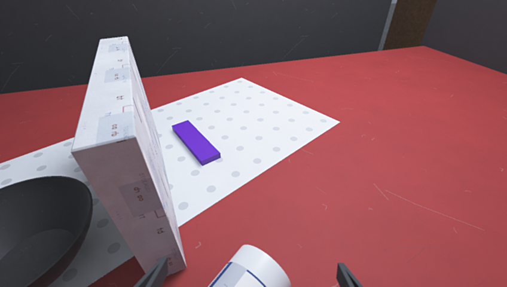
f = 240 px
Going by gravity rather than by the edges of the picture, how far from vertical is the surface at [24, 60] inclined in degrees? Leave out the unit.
0

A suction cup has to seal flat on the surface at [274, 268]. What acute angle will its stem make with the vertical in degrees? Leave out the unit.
27

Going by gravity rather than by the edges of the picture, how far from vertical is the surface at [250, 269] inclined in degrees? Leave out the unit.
88

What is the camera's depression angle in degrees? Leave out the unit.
37

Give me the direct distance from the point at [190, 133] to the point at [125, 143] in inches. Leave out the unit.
8.5

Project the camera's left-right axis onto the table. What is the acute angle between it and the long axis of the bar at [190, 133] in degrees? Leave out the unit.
54

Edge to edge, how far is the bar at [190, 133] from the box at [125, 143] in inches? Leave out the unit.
0.8

